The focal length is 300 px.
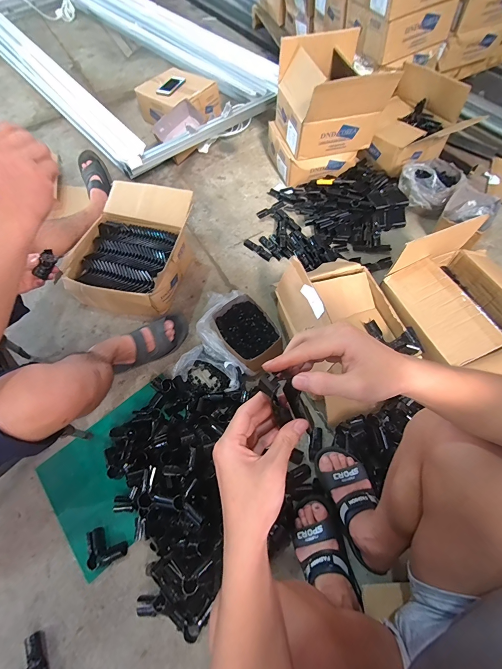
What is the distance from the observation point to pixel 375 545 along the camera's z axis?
0.591 meters

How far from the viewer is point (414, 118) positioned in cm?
123.0

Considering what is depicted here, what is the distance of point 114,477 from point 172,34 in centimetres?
223.7

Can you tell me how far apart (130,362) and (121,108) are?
5.041ft

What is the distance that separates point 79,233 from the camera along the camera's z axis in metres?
1.032

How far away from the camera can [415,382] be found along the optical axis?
312mm

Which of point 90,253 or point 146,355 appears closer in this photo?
point 146,355

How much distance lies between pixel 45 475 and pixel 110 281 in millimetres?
569

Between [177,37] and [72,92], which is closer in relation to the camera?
[72,92]

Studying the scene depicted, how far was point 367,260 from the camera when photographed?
1.068 meters

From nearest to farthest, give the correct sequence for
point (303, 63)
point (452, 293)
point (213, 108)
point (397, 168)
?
point (452, 293), point (303, 63), point (397, 168), point (213, 108)

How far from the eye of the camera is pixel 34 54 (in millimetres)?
1538

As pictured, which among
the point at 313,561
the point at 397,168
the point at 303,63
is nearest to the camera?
the point at 313,561

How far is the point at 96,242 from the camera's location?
41.02 inches

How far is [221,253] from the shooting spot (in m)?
1.128

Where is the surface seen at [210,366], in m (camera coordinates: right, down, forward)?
(-0.122, 0.095, 0.907)

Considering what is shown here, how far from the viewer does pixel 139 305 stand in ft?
3.115

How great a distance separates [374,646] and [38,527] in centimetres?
76.5

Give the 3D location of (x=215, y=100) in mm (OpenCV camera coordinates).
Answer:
(-172, -1127, 1463)

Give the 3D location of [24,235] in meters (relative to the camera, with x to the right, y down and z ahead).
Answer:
(-0.324, -0.143, 0.435)

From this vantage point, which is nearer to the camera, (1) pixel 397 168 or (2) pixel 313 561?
(2) pixel 313 561

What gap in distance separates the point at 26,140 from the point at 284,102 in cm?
102.9

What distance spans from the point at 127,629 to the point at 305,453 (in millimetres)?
528
